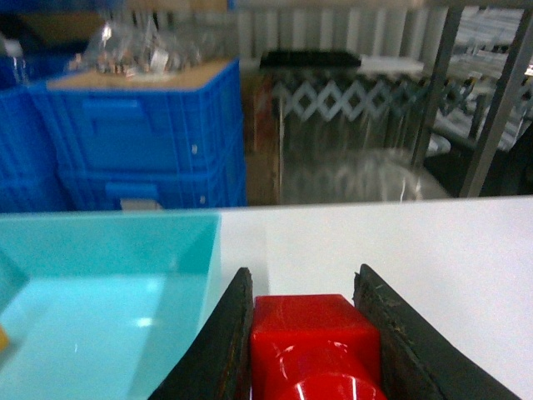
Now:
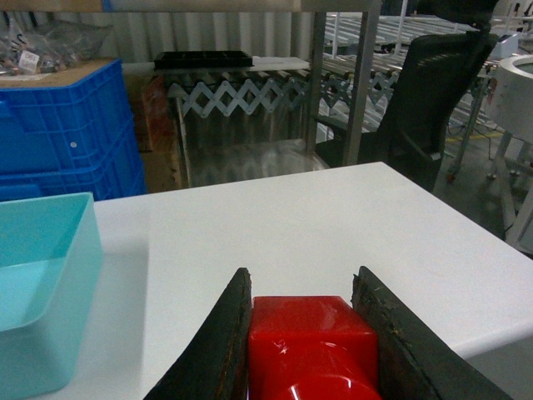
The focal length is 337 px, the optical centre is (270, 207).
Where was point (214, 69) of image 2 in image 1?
[320, 69]
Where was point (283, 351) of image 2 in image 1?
moved
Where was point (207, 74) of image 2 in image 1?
[313, 75]
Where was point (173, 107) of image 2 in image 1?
[275, 108]
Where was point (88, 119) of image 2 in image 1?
[211, 123]
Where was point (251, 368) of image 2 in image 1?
on the gripper
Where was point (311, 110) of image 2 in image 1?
[426, 120]
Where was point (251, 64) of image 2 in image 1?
[359, 65]
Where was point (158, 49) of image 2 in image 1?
[262, 46]
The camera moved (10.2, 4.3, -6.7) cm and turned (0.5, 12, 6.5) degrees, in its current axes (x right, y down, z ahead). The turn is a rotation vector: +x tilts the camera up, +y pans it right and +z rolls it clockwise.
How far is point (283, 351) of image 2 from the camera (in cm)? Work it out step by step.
Same point in image 1: it moved, so can't triangulate
Depth by eye ≈ 7.8 cm
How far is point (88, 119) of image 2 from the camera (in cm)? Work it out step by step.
Same point in image 1: (211, 123)
Lens distortion: small
Corrected for the turn = (211, 123) rotated by (-0.5, -12, -6.5) degrees = (125, 133)
Disparity in x = 125 - 88 = 37 px
Pixels from centre = 125 - 270 = -145 px
Depth = (focal length · move right - pixels from centre · move ahead) / disparity = (337 · 10.2 - (-145) · (-6.7)) / 37 = (3437.4 - 971.5) / 37 = 2465.9 / 37 = 66.6 cm
